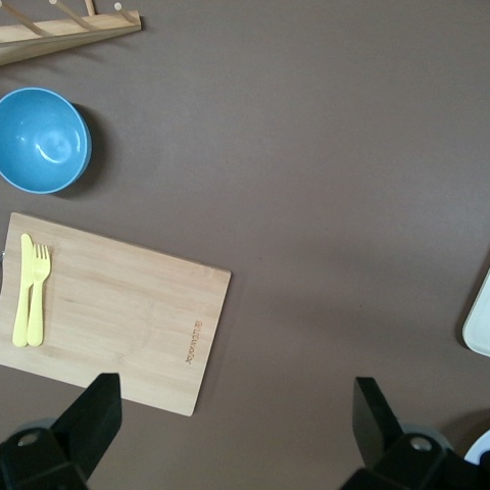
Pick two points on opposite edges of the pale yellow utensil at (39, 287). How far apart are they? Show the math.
Real size ~ 15.5 cm
Edges: (35, 345), (43, 245)
Apparent size = sqrt((43 - 35)**2 + (345 - 245)**2) = 100 px
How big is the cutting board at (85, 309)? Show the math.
Real size ~ 32.4 cm
Edges: (2, 286), (211, 344)
Apparent size = sqrt((211 - 2)**2 + (344 - 286)**2) = 217 px
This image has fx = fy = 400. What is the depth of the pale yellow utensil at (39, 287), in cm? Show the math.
Depth = focal length * real size / apparent size = 400 * 15.5 / 100 = 62.0 cm
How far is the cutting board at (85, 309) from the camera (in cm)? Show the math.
Depth = focal length * real size / apparent size = 400 * 32.4 / 217 = 59.7 cm
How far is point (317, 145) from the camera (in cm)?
56.3
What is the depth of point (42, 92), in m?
0.508
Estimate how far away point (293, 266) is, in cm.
58.9
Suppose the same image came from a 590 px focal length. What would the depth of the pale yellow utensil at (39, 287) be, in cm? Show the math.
Depth = focal length * real size / apparent size = 590 * 15.5 / 100 = 91.5 cm
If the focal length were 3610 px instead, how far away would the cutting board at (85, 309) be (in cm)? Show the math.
Depth = focal length * real size / apparent size = 3610 * 32.4 / 217 = 539.0 cm
